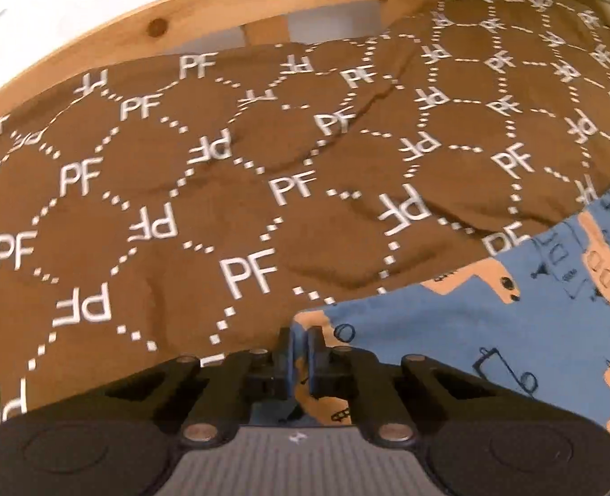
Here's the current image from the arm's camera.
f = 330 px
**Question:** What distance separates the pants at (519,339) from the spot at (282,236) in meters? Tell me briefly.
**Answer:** The distance is about 0.143 m.

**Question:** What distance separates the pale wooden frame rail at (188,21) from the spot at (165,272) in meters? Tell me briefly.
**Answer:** The distance is about 0.238 m.

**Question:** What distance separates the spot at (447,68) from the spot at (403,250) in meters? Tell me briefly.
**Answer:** The distance is about 0.210 m.

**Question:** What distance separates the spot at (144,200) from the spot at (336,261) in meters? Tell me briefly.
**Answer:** The distance is about 0.133 m.

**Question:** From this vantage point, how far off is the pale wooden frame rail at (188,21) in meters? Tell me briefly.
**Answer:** Maybe 0.245 m.

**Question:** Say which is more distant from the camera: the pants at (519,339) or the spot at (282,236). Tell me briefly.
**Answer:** The farther one is the spot at (282,236).

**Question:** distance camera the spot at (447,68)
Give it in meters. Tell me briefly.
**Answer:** The spot at (447,68) sits about 0.262 m away.

